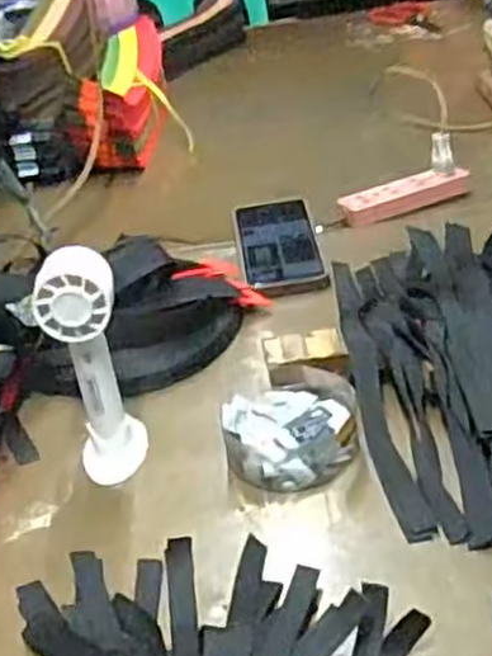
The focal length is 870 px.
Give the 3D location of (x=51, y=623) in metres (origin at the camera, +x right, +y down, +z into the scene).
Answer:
(-0.121, 0.185, 0.533)

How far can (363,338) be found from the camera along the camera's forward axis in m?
0.671

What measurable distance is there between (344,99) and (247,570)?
89.5 centimetres

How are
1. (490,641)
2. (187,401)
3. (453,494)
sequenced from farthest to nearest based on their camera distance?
(187,401), (453,494), (490,641)

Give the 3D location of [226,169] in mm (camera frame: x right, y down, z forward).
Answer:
(-24, -200, 1153)

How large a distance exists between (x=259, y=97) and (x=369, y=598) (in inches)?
39.30

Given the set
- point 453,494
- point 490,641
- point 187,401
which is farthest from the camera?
point 187,401

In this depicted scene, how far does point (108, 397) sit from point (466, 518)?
26.8cm

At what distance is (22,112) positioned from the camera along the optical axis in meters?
1.130

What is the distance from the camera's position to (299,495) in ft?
1.997

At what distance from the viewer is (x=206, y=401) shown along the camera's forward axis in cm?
73.7

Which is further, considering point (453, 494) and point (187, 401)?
point (187, 401)

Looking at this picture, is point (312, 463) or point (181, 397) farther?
point (181, 397)

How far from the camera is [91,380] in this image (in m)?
0.631

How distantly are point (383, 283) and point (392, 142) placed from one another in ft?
1.133

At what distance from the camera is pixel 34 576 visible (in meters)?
0.569

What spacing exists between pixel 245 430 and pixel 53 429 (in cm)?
17.4

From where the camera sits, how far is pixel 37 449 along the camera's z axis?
686 millimetres

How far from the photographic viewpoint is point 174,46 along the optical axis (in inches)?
61.03

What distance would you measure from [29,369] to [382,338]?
294mm

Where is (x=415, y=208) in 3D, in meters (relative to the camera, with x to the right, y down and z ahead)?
(0.186, -0.128, 0.968)

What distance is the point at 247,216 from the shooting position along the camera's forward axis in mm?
956

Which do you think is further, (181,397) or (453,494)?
(181,397)
